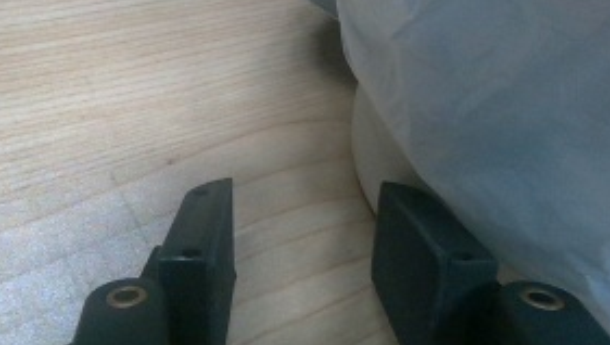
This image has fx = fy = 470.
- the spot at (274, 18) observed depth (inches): 6.3
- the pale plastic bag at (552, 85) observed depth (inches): 3.0
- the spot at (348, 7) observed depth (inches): 3.4
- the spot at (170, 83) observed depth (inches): 5.3
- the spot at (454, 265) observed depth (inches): 2.9
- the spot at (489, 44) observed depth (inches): 3.1
